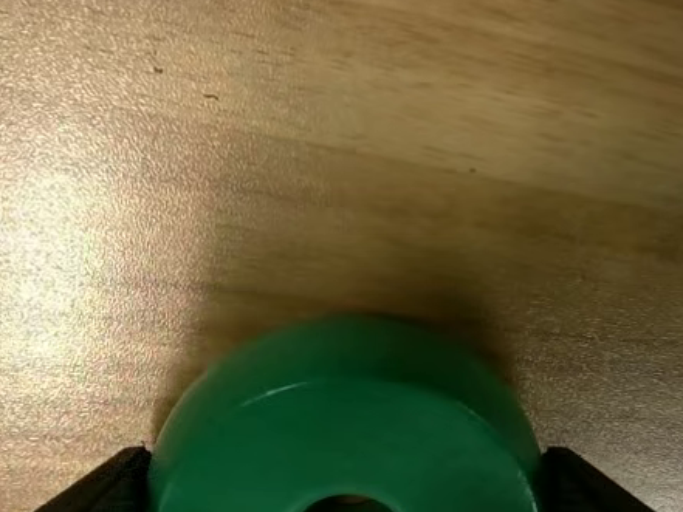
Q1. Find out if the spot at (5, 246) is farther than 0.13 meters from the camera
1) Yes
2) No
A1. 2) No

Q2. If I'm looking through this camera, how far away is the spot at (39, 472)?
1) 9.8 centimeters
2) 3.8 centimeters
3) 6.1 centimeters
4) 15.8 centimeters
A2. 1) 9.8 centimeters

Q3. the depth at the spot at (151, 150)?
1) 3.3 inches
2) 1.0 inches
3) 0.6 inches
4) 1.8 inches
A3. 1) 3.3 inches

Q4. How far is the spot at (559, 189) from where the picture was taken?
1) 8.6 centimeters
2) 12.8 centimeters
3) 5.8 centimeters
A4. 1) 8.6 centimeters

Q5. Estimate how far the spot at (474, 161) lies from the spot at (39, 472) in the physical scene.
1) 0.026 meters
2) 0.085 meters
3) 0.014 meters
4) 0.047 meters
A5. 2) 0.085 meters

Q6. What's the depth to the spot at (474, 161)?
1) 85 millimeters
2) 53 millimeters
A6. 1) 85 millimeters

